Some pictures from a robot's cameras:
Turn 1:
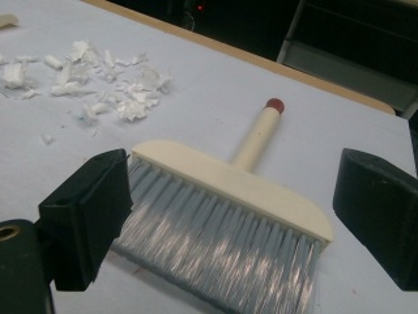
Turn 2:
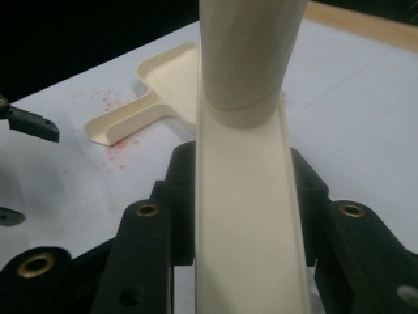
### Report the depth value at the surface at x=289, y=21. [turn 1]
60.5 inches

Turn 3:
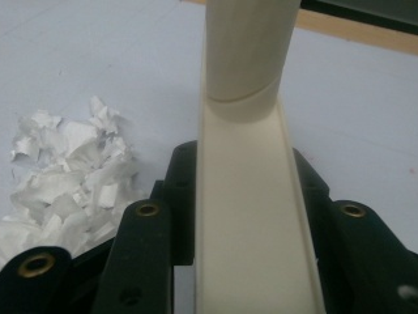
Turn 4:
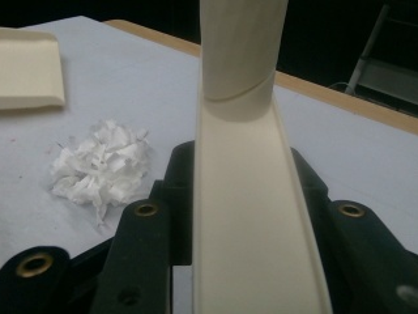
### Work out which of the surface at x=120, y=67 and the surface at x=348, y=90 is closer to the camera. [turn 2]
The surface at x=348, y=90

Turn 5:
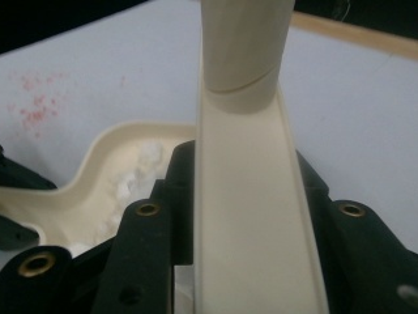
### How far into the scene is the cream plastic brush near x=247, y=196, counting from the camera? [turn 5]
3.1 inches

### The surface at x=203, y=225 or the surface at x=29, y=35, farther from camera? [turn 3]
The surface at x=29, y=35

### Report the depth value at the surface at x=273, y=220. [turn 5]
2.9 inches

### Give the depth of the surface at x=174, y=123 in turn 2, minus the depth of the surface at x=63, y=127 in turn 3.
3.7 inches

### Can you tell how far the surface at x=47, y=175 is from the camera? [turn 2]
10.8 inches

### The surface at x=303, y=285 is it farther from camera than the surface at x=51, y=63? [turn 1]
No

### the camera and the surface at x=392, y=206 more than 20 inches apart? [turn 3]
No

